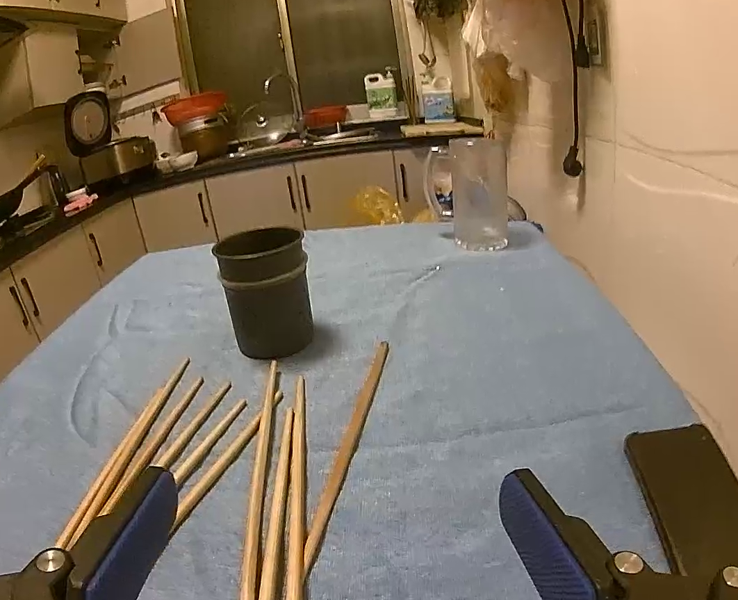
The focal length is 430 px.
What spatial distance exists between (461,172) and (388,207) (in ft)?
1.153

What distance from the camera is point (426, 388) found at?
12.41 inches

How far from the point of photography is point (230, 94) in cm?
195.6

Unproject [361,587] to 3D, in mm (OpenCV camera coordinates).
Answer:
(-2, 138, 173)

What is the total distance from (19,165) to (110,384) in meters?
1.811

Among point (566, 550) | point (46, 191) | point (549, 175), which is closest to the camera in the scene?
point (566, 550)

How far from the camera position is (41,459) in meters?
0.256

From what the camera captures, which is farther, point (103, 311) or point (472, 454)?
point (103, 311)

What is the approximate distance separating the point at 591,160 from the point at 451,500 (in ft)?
2.204

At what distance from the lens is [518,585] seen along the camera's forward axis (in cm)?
16.5

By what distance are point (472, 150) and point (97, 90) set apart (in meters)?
1.946

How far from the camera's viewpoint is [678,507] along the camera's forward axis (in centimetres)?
17.5

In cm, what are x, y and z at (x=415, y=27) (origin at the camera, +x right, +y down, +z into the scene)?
(23.6, -128.5, 170.2)

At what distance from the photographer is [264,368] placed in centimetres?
35.7

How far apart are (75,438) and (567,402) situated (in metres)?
0.394

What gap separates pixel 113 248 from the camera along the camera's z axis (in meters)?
1.431

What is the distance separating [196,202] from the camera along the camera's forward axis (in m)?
1.586

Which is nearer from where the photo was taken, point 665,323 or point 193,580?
point 193,580

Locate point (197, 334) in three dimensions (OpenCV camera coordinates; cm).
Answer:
(-18.2, 3.3, 42.7)

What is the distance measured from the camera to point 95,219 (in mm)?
1328

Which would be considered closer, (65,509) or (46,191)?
(65,509)

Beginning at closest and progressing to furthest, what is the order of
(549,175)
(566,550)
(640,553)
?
(566,550) → (640,553) → (549,175)

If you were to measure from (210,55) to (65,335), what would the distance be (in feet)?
6.476
